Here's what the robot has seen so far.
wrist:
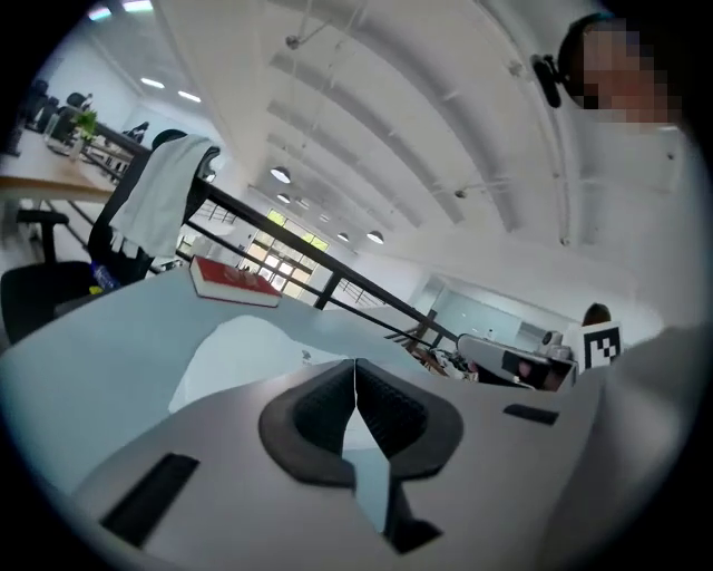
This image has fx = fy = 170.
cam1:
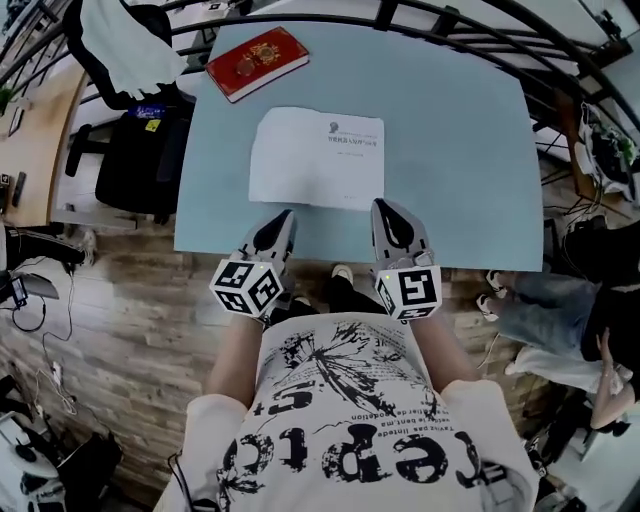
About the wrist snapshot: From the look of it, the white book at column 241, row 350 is 0.28 m from the camera.
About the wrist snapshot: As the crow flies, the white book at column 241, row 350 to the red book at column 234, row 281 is 0.23 m.
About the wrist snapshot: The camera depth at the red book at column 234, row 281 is 0.42 m.
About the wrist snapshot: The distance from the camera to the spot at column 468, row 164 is 2.39 m.
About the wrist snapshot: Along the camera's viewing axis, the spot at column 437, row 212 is 4.44 m out.
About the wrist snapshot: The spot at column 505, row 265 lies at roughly 2.99 m from the camera.
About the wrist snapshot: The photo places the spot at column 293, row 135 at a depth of 3.64 m.
